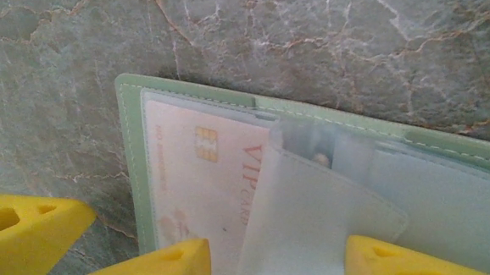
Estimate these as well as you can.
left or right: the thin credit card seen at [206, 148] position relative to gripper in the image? left
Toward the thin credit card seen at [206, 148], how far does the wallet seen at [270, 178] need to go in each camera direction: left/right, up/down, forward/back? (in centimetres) 2.1 to the left / 0.9 up / 0.4 forward
